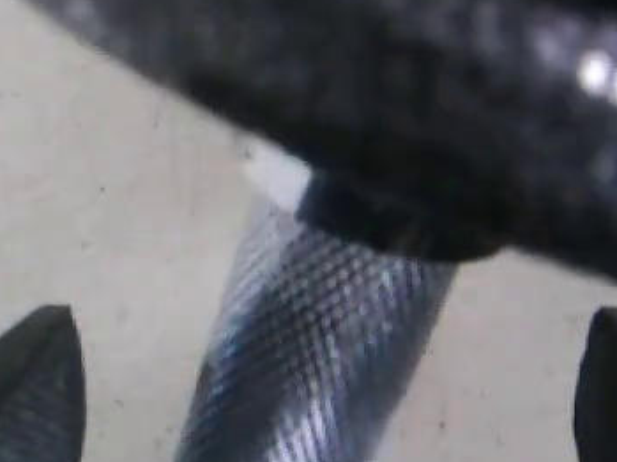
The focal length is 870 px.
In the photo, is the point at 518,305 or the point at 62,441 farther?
the point at 518,305

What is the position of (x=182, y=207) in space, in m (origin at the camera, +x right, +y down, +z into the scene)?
(-0.024, -0.005, 0.169)

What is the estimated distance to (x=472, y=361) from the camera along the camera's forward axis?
15.2 cm

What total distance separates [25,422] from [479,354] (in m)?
0.078

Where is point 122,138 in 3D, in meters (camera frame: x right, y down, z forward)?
(-0.036, -0.018, 0.170)

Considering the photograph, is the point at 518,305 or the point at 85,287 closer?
the point at 518,305

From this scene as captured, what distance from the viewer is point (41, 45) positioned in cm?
17.1

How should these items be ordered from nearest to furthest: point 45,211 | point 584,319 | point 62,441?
point 62,441 < point 584,319 < point 45,211

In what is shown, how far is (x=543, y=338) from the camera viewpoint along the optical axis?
14.5cm

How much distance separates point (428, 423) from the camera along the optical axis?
0.161m

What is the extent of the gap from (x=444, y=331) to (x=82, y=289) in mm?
80

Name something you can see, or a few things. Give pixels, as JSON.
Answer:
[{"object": "knurled bar", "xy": [299, 404]}]

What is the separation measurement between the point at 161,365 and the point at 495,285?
76mm

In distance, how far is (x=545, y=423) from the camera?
0.150 meters

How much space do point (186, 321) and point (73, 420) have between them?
0.198 feet

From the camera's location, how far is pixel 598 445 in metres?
0.114

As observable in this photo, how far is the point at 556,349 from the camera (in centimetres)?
14.5

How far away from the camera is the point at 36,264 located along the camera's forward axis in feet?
0.632
